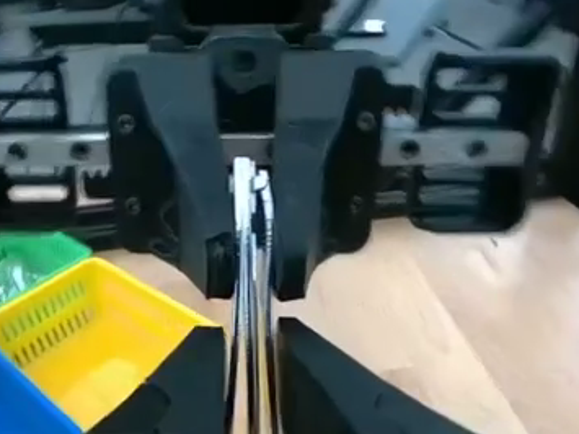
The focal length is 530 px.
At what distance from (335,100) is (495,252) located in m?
0.423

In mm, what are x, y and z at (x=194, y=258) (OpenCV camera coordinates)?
(-22, 10, 121)

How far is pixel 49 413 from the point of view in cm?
27.9

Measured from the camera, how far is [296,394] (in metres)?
0.088

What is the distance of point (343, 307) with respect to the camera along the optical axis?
1.503ft

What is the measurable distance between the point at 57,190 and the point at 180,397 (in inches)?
5.25

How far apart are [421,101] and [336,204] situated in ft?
0.153

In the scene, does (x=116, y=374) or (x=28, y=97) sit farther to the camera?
(x=116, y=374)

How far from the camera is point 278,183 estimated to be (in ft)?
0.403

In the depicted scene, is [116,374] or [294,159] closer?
[294,159]

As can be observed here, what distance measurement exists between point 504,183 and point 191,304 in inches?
12.91

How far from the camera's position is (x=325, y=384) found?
76 millimetres

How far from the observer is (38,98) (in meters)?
0.152

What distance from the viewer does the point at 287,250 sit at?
104mm

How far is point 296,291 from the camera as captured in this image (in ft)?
0.341

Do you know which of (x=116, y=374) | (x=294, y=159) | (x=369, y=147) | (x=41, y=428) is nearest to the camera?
(x=294, y=159)

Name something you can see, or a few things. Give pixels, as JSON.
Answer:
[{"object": "thin white-and-silver toothbrush", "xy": [243, 247]}]

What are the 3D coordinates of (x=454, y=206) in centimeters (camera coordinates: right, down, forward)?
(5.5, -0.3, 19.3)
